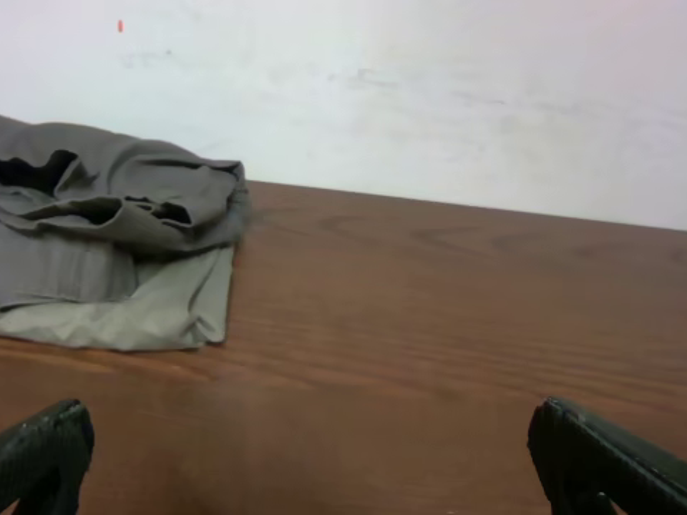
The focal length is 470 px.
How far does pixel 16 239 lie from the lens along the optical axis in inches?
11.98

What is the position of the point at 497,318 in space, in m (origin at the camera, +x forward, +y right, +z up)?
(0.431, 0.139, -0.055)

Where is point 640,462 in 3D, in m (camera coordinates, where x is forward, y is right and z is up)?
(0.068, 0.042, -0.029)

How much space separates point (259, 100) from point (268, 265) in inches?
9.17

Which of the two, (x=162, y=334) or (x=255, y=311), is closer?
(x=162, y=334)

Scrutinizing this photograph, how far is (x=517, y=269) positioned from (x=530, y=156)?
0.191 metres

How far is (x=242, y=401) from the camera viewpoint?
30.2cm

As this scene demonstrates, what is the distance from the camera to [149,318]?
0.999 ft

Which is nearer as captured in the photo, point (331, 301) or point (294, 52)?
point (331, 301)

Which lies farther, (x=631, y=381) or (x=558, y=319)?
(x=558, y=319)

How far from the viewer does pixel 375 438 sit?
29.7 centimetres

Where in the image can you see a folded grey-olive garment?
(53,215)

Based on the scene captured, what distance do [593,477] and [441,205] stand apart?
571 millimetres

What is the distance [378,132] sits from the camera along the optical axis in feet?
1.946

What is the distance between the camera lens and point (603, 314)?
0.467 metres

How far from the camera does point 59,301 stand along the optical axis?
1.009 feet

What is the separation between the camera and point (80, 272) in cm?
31.0

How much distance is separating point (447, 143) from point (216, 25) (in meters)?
0.313
